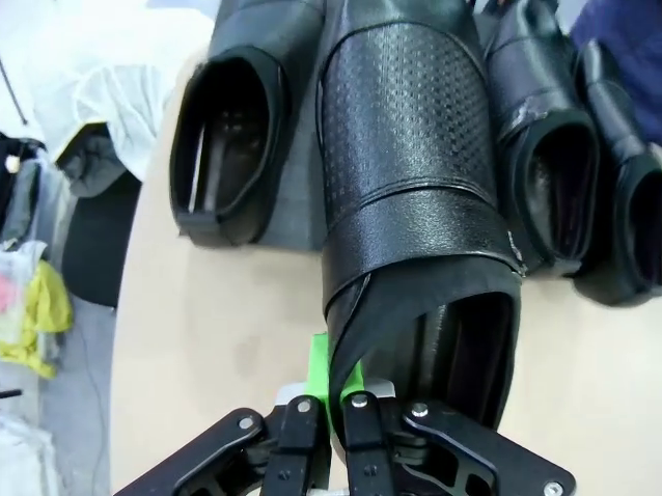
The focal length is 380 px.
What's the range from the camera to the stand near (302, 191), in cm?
approx. 31 centimeters
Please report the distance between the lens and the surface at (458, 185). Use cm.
approx. 12 centimeters
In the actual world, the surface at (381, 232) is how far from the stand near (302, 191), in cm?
approx. 21 centimeters
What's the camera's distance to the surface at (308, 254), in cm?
approx. 38 centimeters
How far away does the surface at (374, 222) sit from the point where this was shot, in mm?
approx. 113 millimeters
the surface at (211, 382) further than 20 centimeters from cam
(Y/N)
Y
